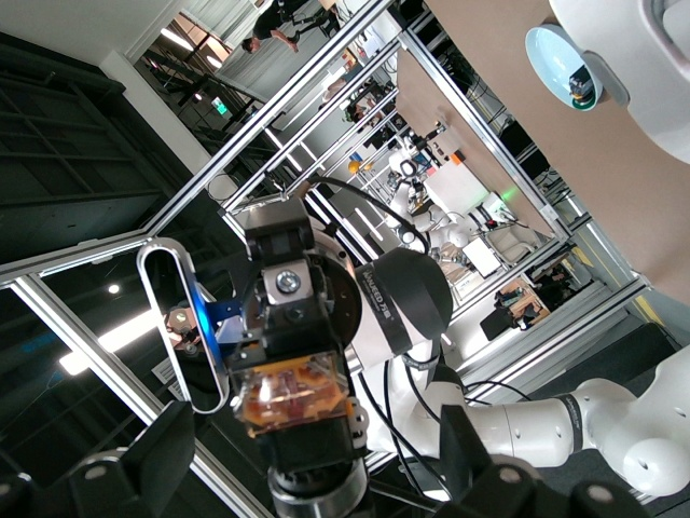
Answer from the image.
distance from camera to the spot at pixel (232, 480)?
about 102.4 centimetres
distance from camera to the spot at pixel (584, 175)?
about 108.8 centimetres
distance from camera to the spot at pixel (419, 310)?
about 41.5 centimetres
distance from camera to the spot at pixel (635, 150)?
about 77.8 centimetres
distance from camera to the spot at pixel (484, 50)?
about 106.8 centimetres
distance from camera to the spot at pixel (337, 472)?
about 14.6 centimetres
